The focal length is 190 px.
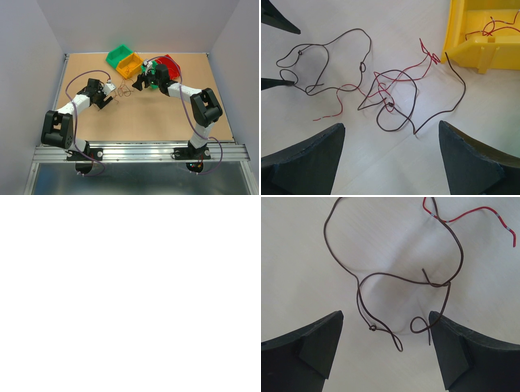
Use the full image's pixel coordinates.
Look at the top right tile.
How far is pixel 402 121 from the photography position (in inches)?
10.70

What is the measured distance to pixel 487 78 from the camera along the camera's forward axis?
0.254 metres

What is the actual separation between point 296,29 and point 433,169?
0.297 metres

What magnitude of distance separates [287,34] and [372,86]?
25.5cm

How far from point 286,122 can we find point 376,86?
0.176 m

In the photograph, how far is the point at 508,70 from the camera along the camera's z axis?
249mm

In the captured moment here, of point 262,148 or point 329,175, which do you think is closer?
point 329,175

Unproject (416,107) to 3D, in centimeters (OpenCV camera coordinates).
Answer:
(3.8, 1.4, 27.2)

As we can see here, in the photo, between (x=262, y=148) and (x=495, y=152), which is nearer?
(x=495, y=152)

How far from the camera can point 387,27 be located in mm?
339

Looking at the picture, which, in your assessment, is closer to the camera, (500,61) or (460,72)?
(500,61)

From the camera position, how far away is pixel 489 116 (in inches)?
9.34

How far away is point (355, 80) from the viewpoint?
321 mm

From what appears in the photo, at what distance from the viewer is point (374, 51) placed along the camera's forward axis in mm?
330

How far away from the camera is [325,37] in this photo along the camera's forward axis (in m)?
0.380

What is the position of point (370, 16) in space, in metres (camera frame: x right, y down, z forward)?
(-0.037, -0.153, 0.361)

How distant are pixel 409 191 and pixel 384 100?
0.133m

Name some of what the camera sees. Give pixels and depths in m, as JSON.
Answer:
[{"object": "yellow bin", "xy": [492, 43], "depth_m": 0.190}]
